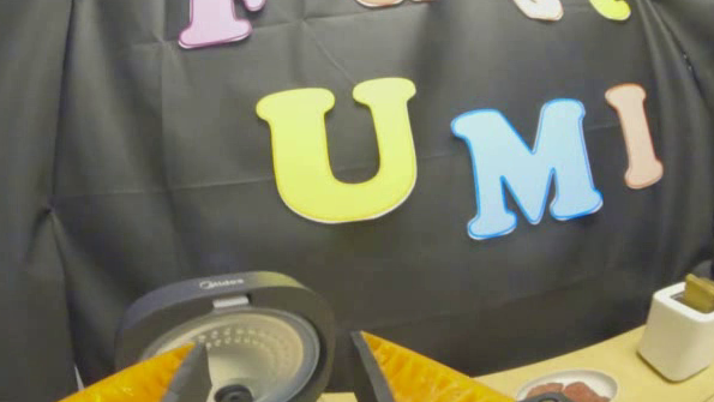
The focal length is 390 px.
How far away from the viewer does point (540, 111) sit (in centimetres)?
85.8

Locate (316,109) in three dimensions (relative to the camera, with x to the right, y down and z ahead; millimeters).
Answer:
(-86, -226, 811)

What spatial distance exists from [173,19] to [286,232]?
69.8 centimetres

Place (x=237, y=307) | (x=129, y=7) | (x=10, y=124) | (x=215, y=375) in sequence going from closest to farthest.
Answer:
(x=237, y=307) < (x=215, y=375) < (x=10, y=124) < (x=129, y=7)

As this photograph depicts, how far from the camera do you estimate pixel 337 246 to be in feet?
2.66

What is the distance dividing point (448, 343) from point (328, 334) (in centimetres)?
53.8

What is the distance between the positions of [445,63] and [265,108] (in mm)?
448

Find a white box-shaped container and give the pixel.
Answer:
(688, 329)

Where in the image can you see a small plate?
(571,390)

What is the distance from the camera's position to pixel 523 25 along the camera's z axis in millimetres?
877

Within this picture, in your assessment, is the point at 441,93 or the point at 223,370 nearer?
the point at 223,370

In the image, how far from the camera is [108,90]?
783mm

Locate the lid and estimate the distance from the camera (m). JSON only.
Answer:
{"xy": [229, 351], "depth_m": 0.360}

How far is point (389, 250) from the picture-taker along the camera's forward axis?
0.82 m

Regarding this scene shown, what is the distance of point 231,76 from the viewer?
2.678 feet

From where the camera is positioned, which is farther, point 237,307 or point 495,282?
point 495,282

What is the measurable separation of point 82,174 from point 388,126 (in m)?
0.74

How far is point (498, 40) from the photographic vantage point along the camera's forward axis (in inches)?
34.15

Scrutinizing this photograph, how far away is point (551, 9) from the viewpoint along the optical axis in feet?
2.92

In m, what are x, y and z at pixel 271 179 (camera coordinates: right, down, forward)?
(-0.182, -0.051, 0.803)
